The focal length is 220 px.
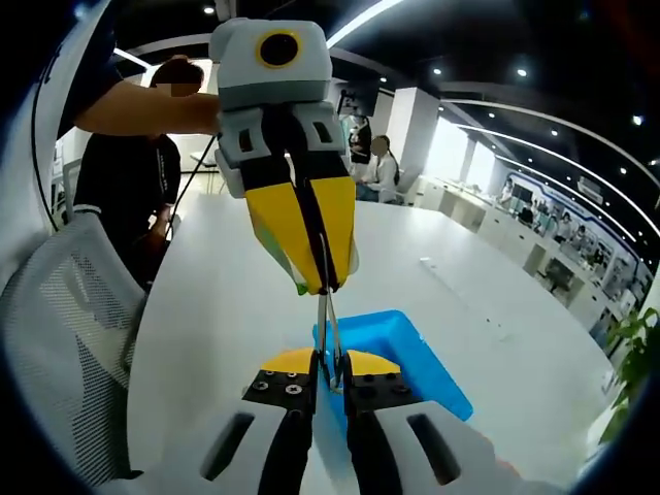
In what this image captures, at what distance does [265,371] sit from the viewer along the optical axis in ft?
0.265

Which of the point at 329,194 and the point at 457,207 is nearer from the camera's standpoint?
the point at 329,194

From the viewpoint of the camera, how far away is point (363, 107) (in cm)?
157.6

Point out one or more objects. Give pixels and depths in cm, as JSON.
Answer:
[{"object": "tweezers", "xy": [327, 290], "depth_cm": 8.2}, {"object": "container", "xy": [413, 361], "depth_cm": 22.8}]

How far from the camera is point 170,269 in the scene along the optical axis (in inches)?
12.00

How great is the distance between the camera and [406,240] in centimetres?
62.3

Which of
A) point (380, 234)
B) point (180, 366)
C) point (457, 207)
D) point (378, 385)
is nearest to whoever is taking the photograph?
point (378, 385)

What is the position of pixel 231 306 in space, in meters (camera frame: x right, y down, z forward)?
(-0.142, 0.077, 0.280)

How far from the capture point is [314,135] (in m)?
0.112

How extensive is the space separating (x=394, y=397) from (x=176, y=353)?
248 millimetres

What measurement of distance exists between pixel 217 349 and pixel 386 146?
2.279 metres

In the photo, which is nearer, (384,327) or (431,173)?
(384,327)

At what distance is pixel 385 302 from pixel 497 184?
20.703ft

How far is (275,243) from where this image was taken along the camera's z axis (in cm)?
8.5

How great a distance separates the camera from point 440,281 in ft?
1.494

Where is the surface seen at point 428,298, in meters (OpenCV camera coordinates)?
(0.188, 0.090, 0.389)

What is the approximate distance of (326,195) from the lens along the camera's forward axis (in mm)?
92

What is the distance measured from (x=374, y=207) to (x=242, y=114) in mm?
800
